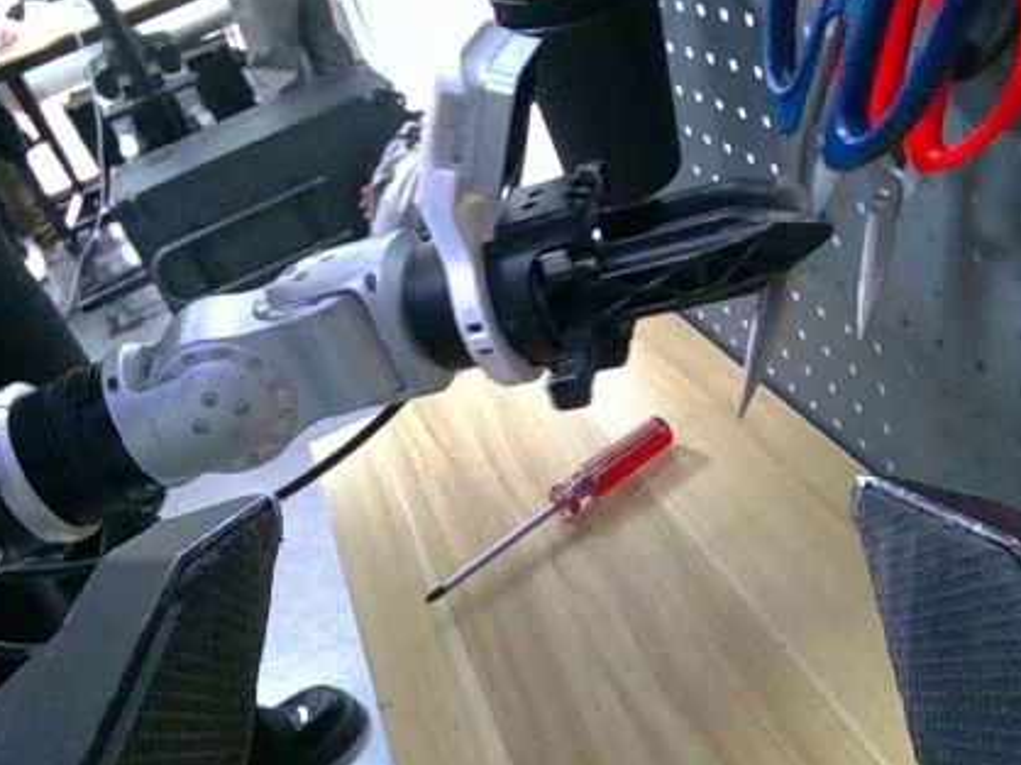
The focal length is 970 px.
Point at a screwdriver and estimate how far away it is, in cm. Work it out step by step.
Position in the image: (648, 443)
Endpoints: (426, 603), (669, 425)
Apparent size = √((669 - 426)² + (603 - 425)²) = 301 px
Physical size ≈ 17.6 cm
Distance from the camera = focal length · physical size / apparent size = 970 · 17.6 / 301 = 56.7 cm
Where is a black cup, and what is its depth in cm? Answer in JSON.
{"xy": [604, 89], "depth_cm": 43.3}
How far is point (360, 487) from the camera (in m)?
0.67
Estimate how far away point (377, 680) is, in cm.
52.6
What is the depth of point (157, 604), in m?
0.07
